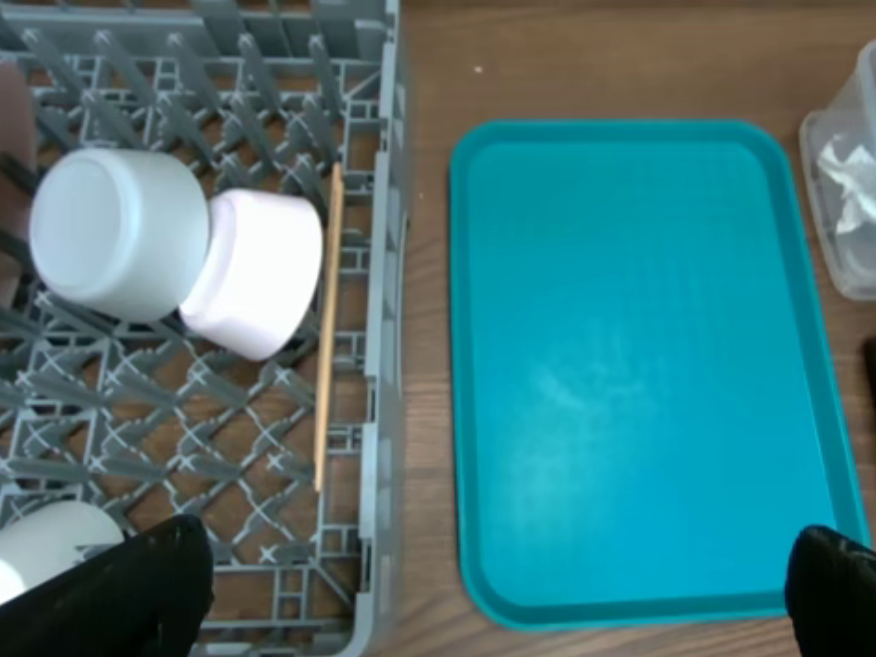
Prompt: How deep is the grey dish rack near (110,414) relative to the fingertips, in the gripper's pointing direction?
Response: 0.293 meters.

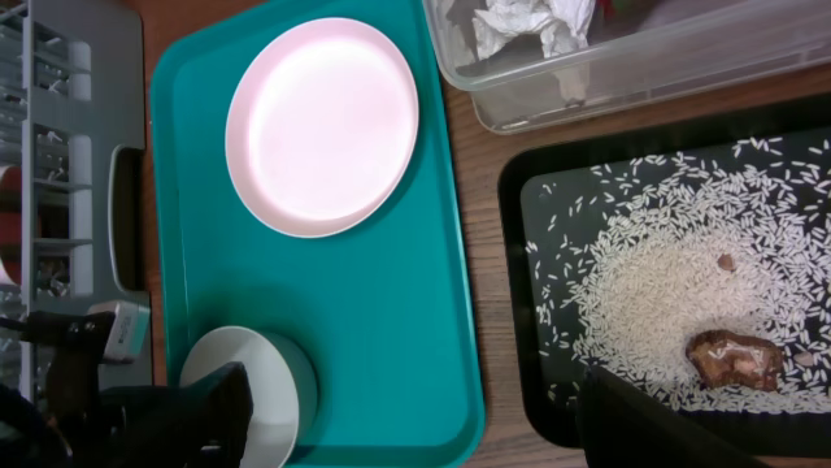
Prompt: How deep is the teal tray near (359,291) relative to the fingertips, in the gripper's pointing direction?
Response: 0.227 meters.

